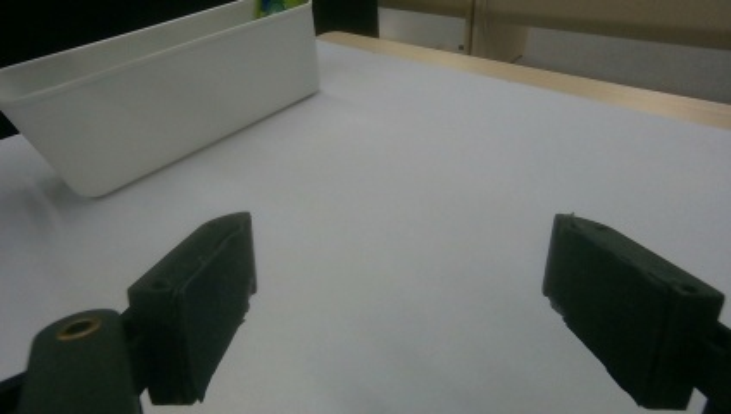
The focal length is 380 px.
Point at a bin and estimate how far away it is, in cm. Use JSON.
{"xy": [173, 104], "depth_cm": 31.7}
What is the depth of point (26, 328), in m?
0.221
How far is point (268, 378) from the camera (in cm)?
18.4
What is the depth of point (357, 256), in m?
0.239
